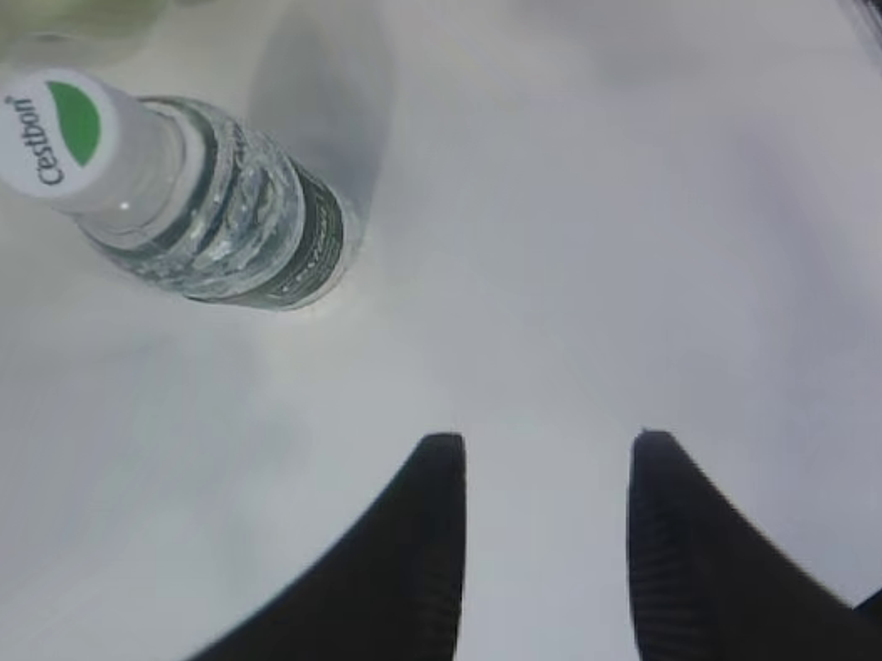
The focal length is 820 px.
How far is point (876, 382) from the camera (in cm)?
35.7
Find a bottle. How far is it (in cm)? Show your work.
Position in the image: (186, 194)
Edges: (122, 267), (212, 107)
Span in pixels = √((212 − 122)² + (267 − 107)²) = 184 px
Physical span ≈ 5.5 cm
Depth = focal length × physical span / span in pixels = 820 × 5.5 / 184 = 24.5 cm
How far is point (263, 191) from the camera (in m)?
0.259
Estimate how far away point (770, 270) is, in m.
0.363
